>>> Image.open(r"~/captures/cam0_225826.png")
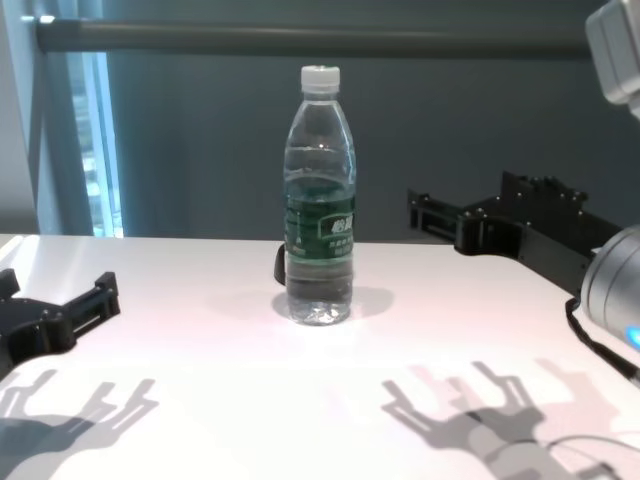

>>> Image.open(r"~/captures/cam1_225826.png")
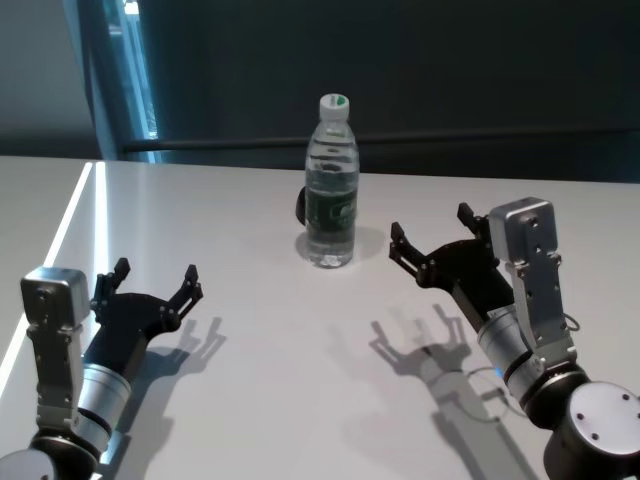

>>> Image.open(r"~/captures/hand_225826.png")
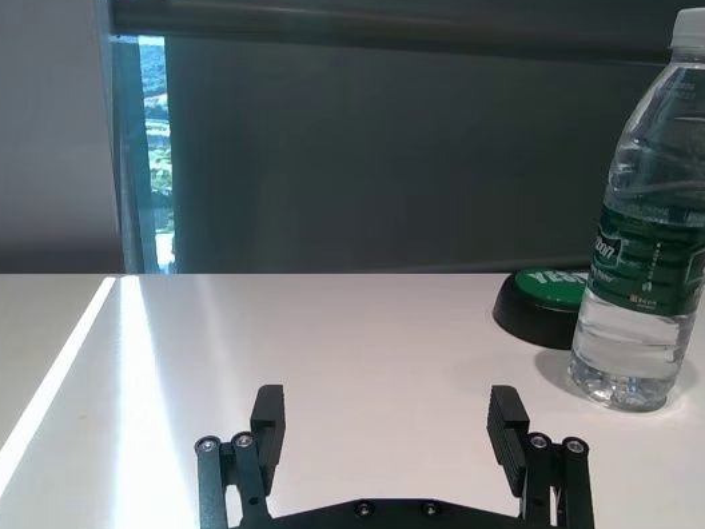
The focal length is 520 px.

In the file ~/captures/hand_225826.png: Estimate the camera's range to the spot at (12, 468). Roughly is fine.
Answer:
25 centimeters
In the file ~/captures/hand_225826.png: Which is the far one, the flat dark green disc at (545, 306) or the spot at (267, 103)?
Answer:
the spot at (267, 103)
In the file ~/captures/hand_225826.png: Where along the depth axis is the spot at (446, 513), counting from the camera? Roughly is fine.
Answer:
11 centimeters
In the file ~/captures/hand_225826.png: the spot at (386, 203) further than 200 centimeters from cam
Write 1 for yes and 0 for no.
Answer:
0
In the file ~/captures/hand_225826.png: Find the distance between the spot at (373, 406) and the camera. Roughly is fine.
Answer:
30 centimeters
